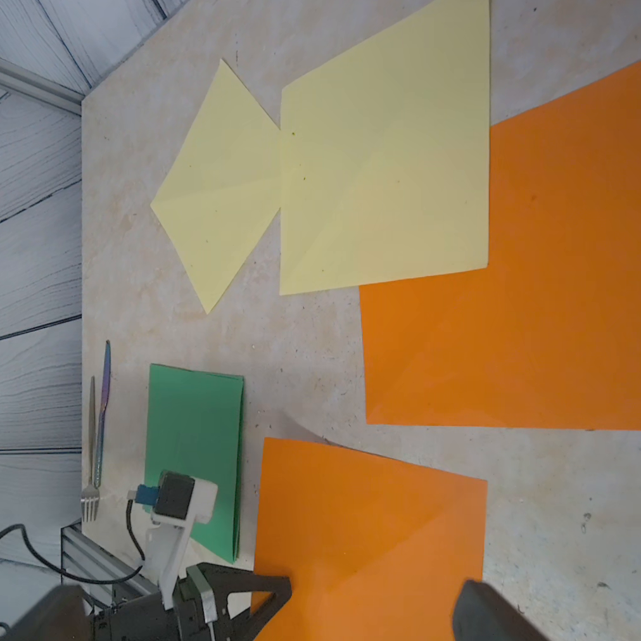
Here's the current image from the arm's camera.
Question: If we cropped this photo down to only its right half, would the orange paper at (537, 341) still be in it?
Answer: yes

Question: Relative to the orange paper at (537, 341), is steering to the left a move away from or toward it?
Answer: away from

